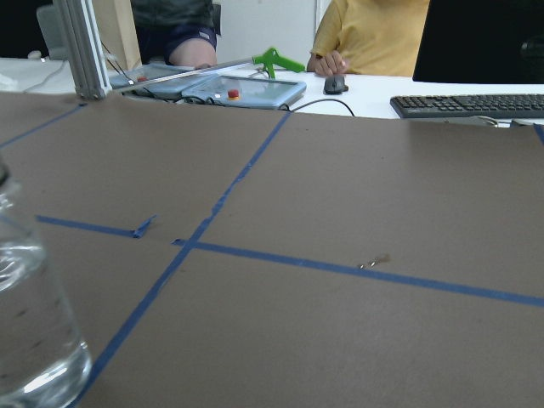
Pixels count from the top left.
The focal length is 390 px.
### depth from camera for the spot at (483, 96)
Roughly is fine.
About 40 in.

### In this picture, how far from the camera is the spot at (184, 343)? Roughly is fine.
Depth: 11 in.

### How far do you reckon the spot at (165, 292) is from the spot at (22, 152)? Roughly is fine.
Straight line: 16 in.

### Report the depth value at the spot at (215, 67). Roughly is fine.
About 44 in.

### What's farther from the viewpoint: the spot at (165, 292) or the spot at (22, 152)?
The farther one is the spot at (22, 152).

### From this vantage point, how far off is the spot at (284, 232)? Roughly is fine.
Depth: 16 in.

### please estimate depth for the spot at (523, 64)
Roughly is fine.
The depth is 28 in.

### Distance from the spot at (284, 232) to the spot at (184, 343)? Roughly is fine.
That's roughly 6 in.

